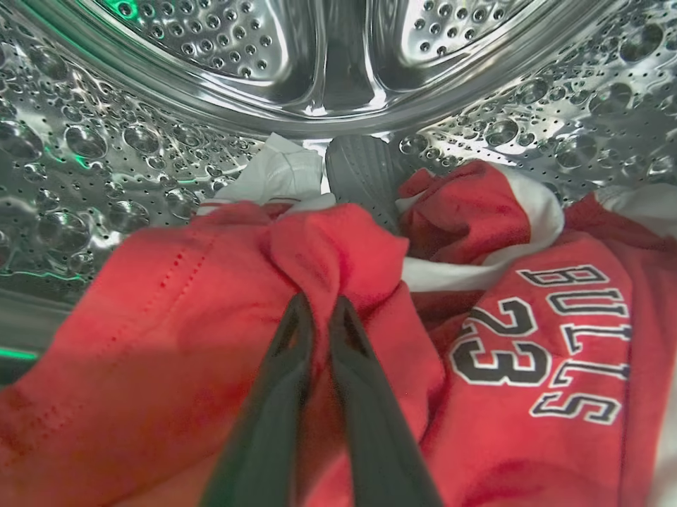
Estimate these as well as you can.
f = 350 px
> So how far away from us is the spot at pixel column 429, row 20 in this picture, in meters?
0.249 m.
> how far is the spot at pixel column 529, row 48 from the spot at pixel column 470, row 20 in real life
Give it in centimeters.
5.2 cm.
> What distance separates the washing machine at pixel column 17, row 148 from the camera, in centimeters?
18.0 cm.
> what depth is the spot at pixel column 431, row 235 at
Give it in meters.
0.187 m.
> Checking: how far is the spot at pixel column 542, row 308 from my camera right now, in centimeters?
11.4 cm.
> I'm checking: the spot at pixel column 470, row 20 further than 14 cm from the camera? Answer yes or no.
Yes.
